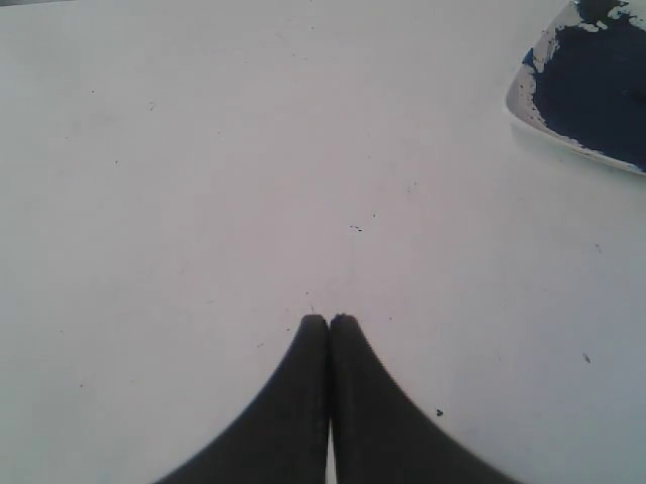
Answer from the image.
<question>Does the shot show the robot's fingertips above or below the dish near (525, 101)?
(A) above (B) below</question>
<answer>B</answer>
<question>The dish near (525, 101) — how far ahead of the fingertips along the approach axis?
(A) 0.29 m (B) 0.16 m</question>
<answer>A</answer>
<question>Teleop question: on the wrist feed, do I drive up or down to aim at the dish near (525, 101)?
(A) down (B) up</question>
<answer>B</answer>
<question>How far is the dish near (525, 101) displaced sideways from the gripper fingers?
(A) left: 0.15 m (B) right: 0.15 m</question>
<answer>B</answer>
